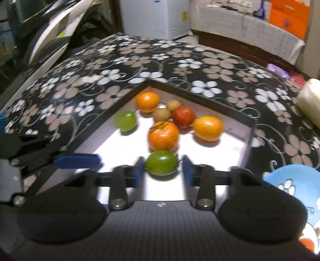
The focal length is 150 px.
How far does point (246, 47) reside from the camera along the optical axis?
48.99 inches

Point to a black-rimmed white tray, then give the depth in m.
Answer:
[252,128], 0.160 m

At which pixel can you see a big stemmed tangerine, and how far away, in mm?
[163,135], 164 mm

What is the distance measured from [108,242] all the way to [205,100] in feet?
0.610

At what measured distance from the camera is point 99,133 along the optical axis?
0.186 meters

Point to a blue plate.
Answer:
(296, 184)

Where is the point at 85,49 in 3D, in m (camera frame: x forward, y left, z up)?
(0.491, 0.310, 0.296)

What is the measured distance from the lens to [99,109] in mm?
251

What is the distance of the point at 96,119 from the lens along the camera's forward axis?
176 mm

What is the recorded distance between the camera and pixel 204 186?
7.0 cm

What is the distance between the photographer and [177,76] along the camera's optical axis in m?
0.306

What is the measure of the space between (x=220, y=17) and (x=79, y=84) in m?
1.575

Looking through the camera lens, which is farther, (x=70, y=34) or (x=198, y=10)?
(x=198, y=10)

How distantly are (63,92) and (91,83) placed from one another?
0.079m

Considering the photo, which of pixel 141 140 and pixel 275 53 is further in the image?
pixel 275 53

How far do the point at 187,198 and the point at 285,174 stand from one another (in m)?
0.122

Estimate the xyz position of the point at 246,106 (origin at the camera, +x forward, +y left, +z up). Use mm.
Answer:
(236, -151, 31)

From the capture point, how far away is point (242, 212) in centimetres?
4.4

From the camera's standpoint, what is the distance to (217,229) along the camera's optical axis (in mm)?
39

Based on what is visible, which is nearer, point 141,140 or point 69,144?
point 69,144
